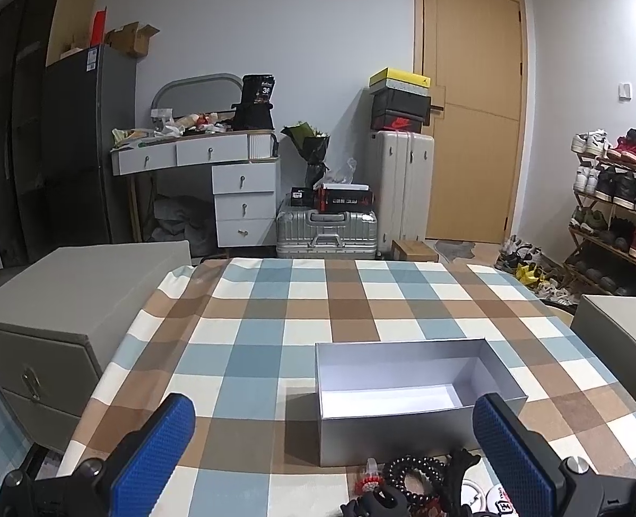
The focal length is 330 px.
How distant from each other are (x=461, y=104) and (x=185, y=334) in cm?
224.7

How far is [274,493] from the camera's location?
0.669 feet

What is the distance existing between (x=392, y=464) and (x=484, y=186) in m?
2.355

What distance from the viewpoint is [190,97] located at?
179.1 cm

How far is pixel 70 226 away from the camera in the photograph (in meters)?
1.622

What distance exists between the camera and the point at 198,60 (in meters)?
1.761

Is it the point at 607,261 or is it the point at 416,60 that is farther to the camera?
the point at 416,60

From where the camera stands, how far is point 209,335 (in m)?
0.413

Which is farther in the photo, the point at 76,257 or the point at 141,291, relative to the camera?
the point at 76,257

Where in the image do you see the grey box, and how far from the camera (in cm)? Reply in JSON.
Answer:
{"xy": [413, 425], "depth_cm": 21.9}

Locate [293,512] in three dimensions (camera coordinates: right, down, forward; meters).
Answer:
(-0.021, 0.186, 0.189)

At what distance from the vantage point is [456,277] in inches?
23.87

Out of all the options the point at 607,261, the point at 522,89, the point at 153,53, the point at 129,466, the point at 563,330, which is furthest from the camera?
the point at 522,89

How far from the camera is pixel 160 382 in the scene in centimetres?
32.0

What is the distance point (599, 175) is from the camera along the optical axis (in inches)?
42.13

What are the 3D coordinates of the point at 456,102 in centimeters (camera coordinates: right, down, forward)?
(92.1, -110.9, 192.5)

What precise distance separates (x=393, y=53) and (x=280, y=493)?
228.0 centimetres

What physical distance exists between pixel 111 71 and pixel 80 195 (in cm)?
76.7
